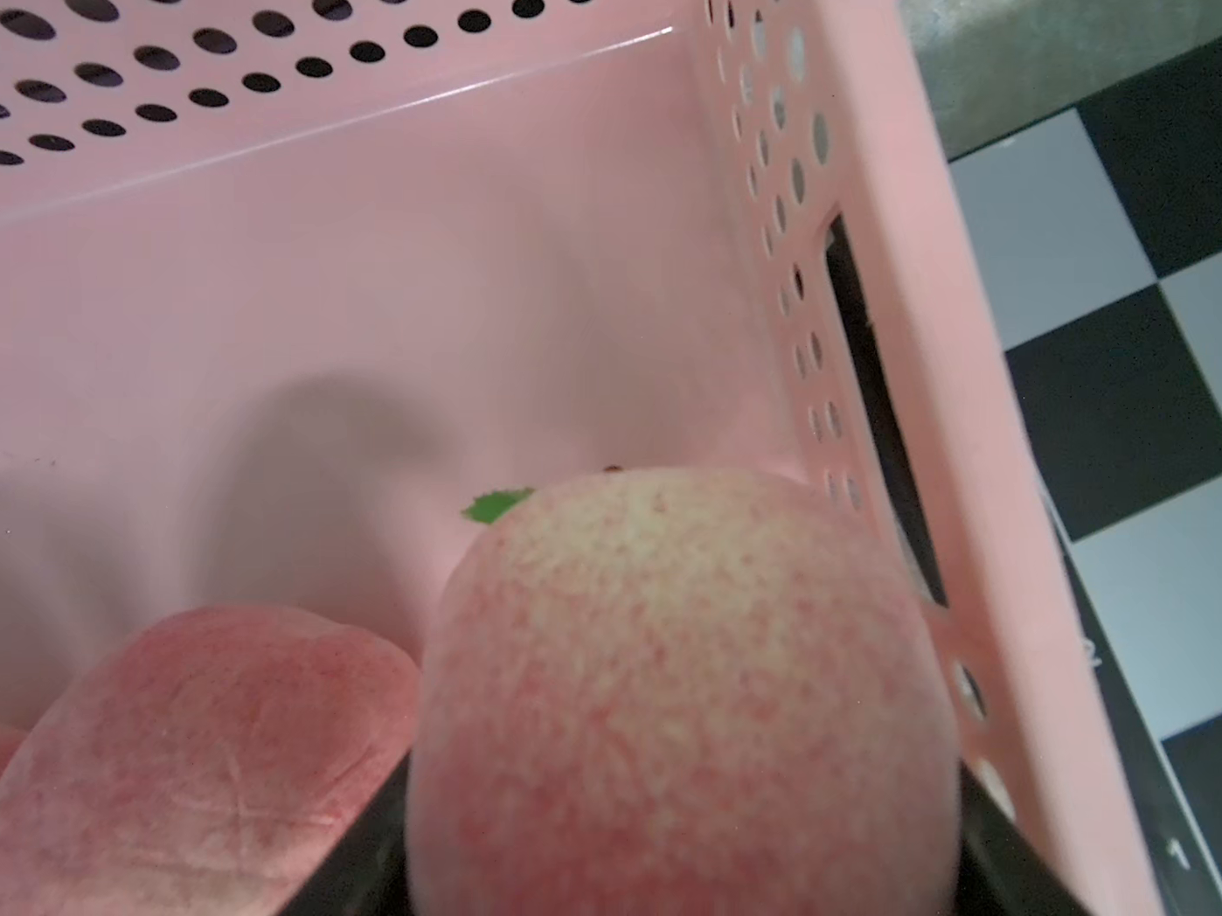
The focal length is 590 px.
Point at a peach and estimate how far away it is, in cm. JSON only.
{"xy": [685, 743], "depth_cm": 5.8}
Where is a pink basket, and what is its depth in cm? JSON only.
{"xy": [347, 192], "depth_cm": 17.1}
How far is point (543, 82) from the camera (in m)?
0.171
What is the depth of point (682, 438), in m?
0.162
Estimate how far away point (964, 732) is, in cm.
9.8
